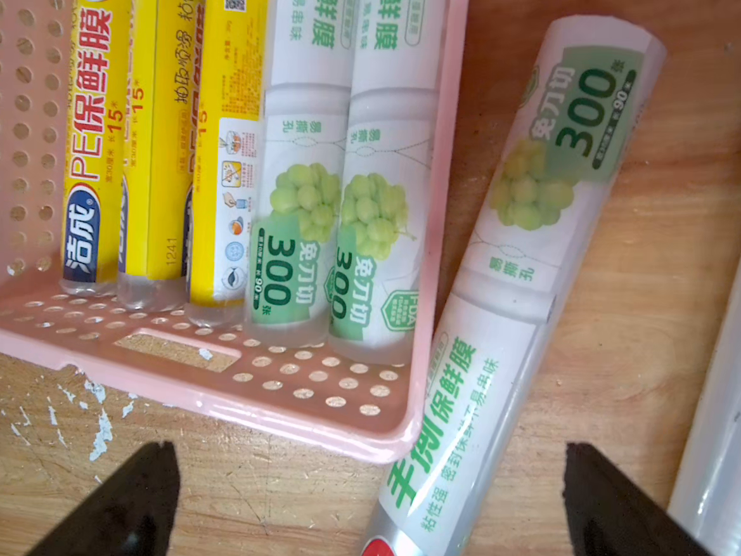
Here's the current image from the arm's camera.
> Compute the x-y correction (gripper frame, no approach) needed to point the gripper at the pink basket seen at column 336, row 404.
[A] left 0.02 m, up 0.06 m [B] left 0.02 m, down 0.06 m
[B] left 0.02 m, down 0.06 m
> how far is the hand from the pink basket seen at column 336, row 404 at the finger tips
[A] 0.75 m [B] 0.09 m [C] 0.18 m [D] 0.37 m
[B] 0.09 m
